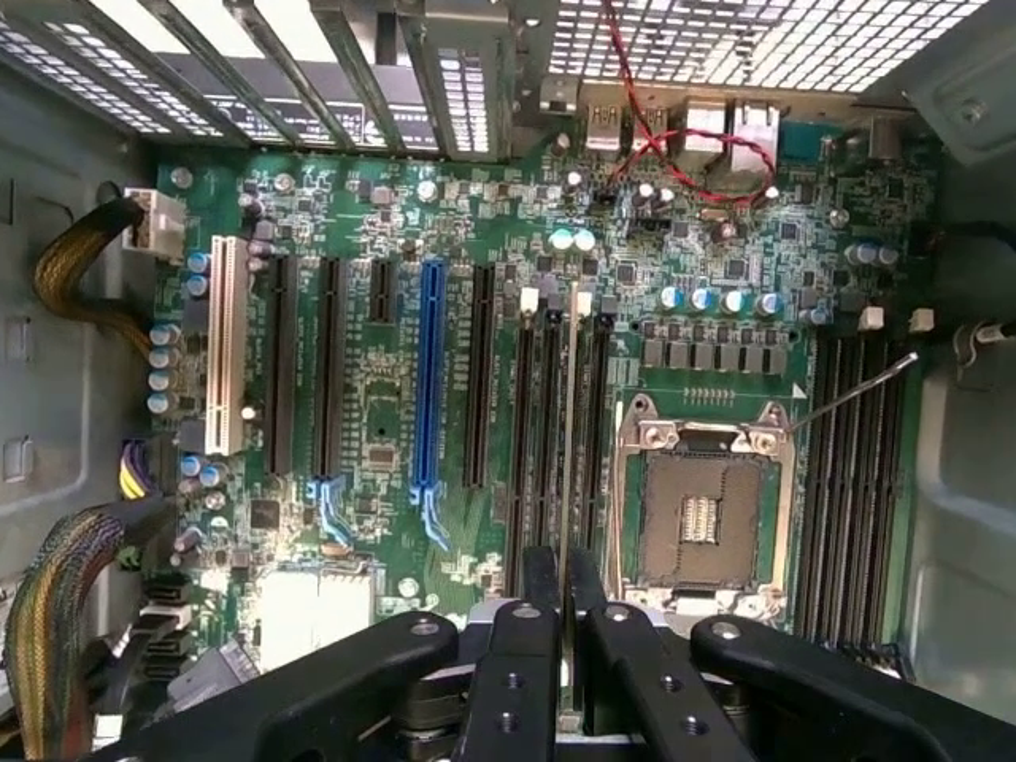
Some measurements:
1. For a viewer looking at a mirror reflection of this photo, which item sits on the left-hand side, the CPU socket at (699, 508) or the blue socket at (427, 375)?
The CPU socket
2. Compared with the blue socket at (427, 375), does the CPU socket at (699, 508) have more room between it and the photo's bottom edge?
No
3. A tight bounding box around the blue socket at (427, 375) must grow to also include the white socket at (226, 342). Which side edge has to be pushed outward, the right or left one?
Left
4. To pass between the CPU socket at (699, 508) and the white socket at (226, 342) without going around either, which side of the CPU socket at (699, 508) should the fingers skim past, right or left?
Left
